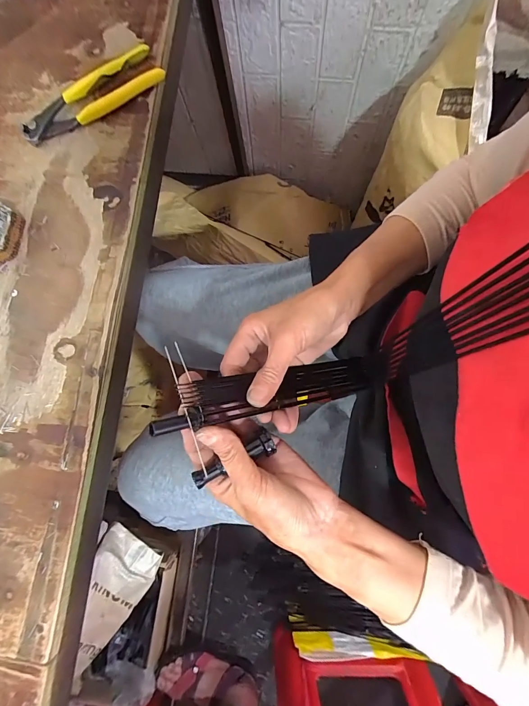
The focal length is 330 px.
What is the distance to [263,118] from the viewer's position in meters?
0.74

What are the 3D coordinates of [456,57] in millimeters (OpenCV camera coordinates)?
(310, -479, 531)

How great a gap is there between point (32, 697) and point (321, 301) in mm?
419

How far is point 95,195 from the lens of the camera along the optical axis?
353 millimetres

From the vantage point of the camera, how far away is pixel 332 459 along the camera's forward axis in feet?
1.32

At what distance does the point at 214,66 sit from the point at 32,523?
0.79 meters

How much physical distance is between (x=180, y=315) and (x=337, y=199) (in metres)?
0.76

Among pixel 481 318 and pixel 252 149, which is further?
pixel 252 149

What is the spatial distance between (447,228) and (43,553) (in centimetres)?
49.8

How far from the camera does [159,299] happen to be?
0.40 metres

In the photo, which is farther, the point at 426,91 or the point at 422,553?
the point at 426,91

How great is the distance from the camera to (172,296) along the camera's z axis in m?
0.40

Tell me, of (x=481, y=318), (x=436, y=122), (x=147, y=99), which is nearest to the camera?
(x=481, y=318)

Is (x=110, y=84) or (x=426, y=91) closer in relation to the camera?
(x=110, y=84)

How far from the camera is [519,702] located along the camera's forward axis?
0.25 meters

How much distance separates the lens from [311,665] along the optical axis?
787mm

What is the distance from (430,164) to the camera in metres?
0.53

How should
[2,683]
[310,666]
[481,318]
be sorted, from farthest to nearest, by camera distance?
[310,666] > [2,683] > [481,318]

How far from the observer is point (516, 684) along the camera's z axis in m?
0.25

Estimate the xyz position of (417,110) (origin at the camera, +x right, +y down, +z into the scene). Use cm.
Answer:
(25.8, -40.8, 55.2)

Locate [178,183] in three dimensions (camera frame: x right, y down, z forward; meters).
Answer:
(-0.245, -0.484, 0.937)

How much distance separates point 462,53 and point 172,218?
1.896 feet

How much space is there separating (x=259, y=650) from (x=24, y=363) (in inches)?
40.40
